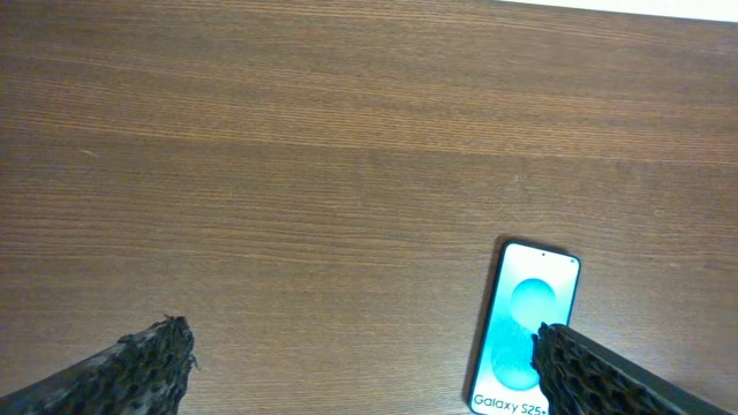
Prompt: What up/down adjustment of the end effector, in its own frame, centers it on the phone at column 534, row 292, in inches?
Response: Move 6 in down.

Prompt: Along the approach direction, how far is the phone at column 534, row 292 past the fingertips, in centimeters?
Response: I'd say 20 cm.

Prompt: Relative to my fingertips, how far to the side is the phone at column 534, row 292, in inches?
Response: 6 in to the right, more or less.

